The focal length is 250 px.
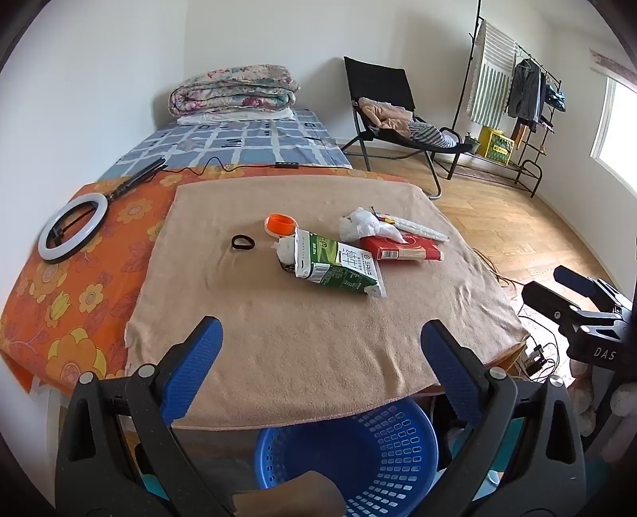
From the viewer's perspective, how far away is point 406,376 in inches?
10.56

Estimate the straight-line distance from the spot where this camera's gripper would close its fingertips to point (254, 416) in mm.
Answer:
184

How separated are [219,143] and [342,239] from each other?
73.9 centimetres

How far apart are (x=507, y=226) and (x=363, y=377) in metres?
1.625

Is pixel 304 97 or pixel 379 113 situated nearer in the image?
pixel 379 113

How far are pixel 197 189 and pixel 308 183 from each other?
267 mm

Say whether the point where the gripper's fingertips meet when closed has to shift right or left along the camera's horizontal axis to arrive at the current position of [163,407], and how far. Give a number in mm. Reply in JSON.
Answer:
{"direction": "left", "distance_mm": 50}

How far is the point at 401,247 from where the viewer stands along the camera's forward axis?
0.391 meters

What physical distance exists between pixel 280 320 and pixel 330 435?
329mm

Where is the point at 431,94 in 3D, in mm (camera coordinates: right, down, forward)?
(950, -1334, 1616)

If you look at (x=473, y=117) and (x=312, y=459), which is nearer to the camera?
(x=312, y=459)

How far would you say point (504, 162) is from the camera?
1672 mm

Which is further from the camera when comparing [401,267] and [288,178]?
[288,178]

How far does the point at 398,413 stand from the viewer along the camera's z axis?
0.309 metres

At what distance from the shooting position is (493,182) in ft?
6.245

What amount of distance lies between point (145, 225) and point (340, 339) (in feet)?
1.467

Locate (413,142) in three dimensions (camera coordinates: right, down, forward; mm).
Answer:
(444, -513, 1028)

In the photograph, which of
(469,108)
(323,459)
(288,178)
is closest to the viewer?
(323,459)

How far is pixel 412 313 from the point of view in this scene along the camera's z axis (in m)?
0.344

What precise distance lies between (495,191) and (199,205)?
7.369ft

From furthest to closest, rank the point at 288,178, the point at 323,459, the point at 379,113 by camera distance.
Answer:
the point at 379,113
the point at 288,178
the point at 323,459

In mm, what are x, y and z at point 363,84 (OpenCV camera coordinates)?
(301, -1147, 1392)

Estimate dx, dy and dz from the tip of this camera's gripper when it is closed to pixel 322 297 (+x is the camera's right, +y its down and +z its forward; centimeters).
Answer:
(0.5, 3.1, 21.6)

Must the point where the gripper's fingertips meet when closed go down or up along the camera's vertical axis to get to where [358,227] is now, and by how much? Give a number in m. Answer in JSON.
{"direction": "up", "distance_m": 0.072}

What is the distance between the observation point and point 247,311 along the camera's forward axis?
1.025 ft

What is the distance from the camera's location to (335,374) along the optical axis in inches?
10.48

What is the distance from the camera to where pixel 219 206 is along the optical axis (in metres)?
0.476
